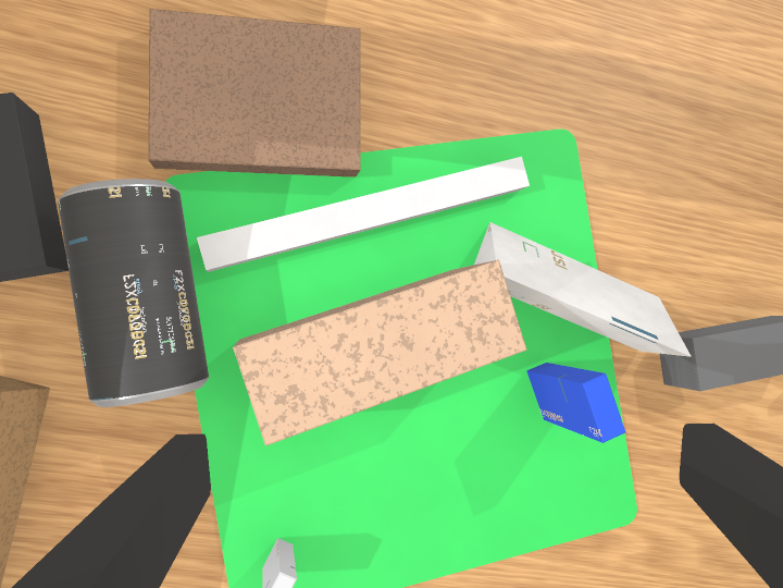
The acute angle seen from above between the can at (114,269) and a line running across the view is 81°.
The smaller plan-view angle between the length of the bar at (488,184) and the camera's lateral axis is 16°.
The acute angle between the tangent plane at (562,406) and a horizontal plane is 90°.
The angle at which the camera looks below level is 78°.
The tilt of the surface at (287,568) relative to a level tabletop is 89°.
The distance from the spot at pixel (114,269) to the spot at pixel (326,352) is 12.2 cm.
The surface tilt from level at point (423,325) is 0°.
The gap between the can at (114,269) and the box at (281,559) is 11.5 cm.
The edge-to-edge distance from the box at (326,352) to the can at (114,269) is 2.0 cm.
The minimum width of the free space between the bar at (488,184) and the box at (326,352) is 4.2 cm.
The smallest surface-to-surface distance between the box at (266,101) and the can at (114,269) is 1.7 cm.
